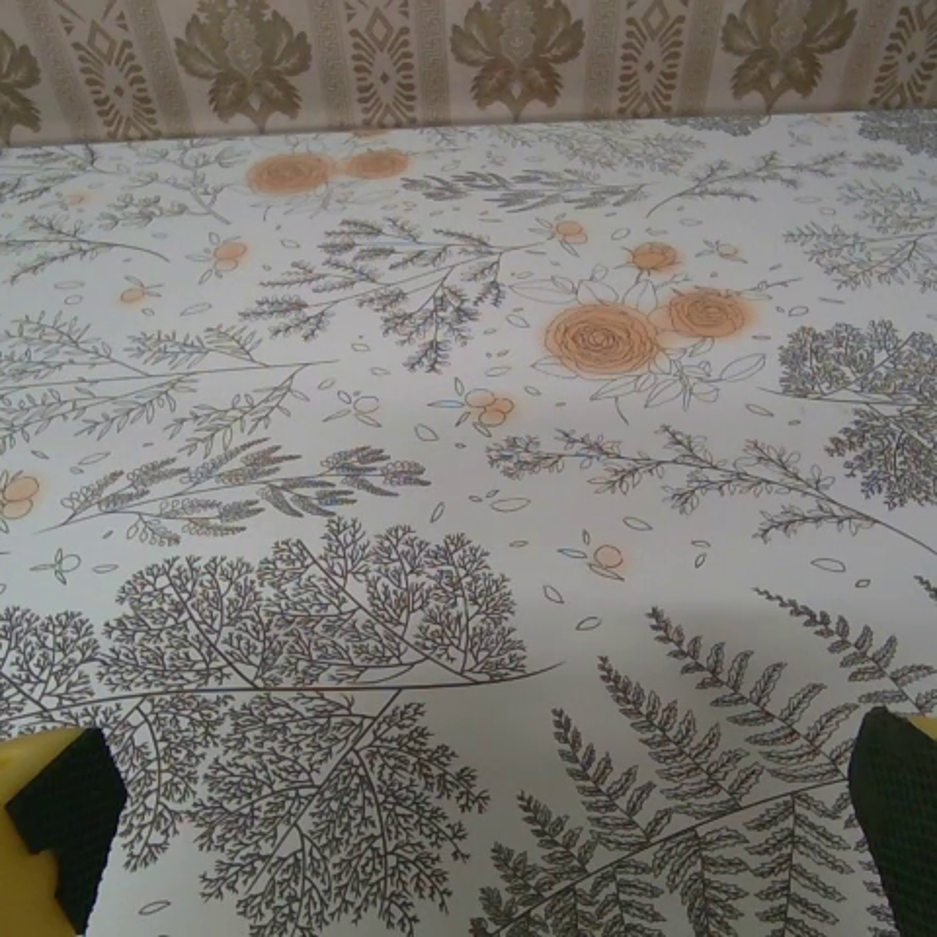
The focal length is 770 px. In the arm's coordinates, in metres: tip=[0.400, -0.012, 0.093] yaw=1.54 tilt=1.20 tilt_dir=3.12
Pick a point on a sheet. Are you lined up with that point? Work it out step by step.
Sheet: at (479, 506)
Going straight down, the gripper lands at: (501, 919)
Error right in the image ~ -0.003 m
Error up in the image ~ 0.106 m
Image right, in the arm's axes = (cos(yaw), sin(yaw)) = (cos(1.54), sin(1.54)) = (0.031, 1.000)
Image up, in the arm's axes = (-sin(yaw), cos(yaw)) = (-1.000, 0.031)
Move = error right * image right + error up * image up = -0.003 * (0.031, 1.000) + 0.106 * (-1.000, 0.031) = (-0.106, 0.000) m
New position = tip + move = (0.400, -0.012) + (-0.106, 0.000) = (0.294, -0.012) m
Length of the move = sqrt((-0.106)**2 + 0.000**2) = 0.106 m
Lined up (within 0.02 m)? 0.106 >= 0.02, so no
